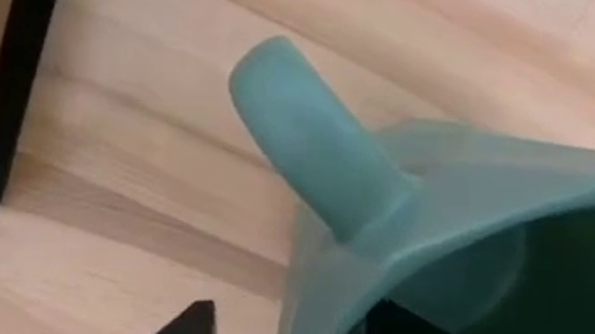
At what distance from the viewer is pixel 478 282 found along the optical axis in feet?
0.543

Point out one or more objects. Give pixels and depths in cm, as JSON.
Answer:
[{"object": "handle", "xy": [310, 135], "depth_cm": 8.0}, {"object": "green mug", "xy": [511, 308], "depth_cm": 16.3}]

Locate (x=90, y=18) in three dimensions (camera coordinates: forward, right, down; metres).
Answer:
(0.154, -0.057, -0.041)

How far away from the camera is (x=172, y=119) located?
0.528 feet

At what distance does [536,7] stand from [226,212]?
0.101 m

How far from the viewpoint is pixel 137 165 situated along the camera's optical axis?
164mm

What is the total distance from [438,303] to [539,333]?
2.8 cm

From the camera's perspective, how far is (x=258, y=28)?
156 millimetres

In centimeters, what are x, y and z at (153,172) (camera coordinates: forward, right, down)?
(16.4, -4.3, 0.2)

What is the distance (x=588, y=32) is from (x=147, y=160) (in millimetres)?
125

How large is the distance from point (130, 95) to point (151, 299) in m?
0.065

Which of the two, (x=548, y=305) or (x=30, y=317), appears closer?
(x=548, y=305)

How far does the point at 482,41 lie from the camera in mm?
159

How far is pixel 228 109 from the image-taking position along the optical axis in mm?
161

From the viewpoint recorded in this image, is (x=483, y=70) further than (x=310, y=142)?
Yes

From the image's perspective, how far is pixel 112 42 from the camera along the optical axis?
15.5cm

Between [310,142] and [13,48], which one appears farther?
[13,48]

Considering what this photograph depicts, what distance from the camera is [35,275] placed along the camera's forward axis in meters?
0.171
